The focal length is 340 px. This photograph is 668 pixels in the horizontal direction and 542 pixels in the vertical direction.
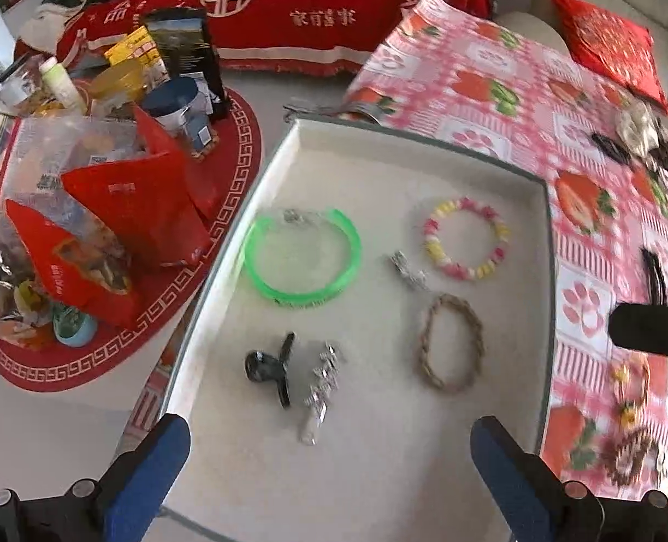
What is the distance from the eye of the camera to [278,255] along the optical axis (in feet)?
0.75

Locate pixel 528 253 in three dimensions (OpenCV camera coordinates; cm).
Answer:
(14.8, -1.8, 22.8)

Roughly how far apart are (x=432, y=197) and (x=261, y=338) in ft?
0.54

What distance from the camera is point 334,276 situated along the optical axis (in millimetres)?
221

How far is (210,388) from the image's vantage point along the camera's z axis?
0.19 meters

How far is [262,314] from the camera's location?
0.693 ft

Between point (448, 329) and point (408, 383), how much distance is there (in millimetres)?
44

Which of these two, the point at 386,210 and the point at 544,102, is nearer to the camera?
the point at 386,210

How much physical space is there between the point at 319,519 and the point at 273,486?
34 millimetres

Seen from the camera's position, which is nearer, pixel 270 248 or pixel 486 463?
pixel 486 463

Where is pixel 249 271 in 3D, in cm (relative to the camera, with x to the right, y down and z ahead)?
(-5.4, 0.0, 21.1)

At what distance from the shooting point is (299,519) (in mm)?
155

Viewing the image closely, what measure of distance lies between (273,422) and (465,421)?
0.12 metres

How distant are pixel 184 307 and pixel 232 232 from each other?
280 mm

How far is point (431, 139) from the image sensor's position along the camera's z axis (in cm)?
24.4

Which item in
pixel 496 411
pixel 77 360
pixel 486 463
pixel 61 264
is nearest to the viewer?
pixel 486 463

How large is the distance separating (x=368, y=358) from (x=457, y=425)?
7.0 centimetres

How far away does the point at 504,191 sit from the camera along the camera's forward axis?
0.25 m

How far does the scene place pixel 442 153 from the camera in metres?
0.25

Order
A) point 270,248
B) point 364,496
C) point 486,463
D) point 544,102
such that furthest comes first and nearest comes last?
point 544,102 > point 270,248 > point 364,496 > point 486,463

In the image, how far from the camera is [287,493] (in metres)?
0.16

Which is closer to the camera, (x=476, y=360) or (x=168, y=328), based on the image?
(x=476, y=360)

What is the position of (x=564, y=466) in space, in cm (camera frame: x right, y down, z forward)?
(16.6, 13.0, 16.6)
